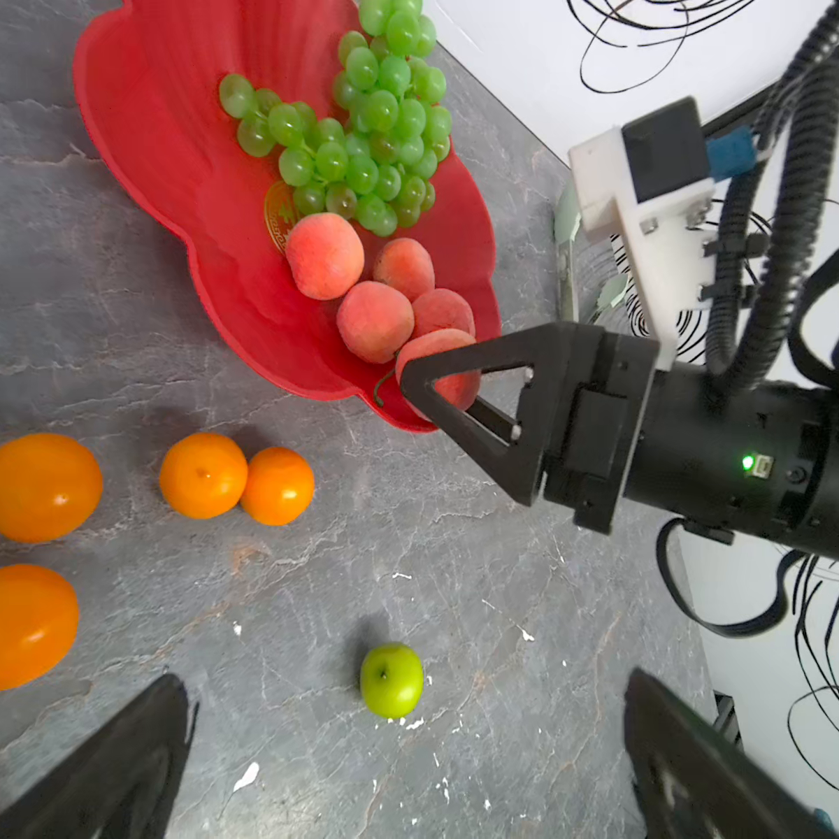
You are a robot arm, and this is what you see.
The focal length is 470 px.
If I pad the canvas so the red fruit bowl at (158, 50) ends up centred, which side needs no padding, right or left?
right
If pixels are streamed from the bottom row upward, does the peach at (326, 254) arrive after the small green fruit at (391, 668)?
yes
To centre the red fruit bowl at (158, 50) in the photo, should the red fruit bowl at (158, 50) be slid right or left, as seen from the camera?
right
